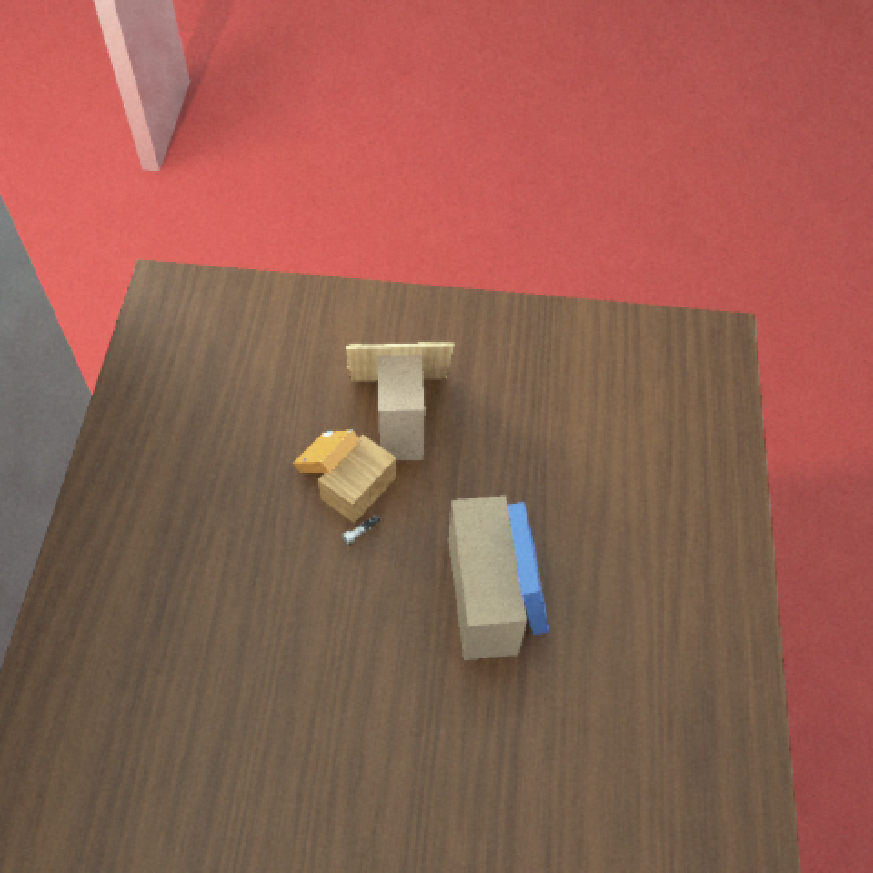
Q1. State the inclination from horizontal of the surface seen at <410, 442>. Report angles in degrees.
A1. 90

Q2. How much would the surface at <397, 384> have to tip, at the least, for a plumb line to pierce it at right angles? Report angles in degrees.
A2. 0

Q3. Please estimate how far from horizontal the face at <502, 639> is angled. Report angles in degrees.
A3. 90

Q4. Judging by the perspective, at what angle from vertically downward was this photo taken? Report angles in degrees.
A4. 32

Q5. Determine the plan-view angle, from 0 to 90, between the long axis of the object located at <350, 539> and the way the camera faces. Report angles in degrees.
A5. 48

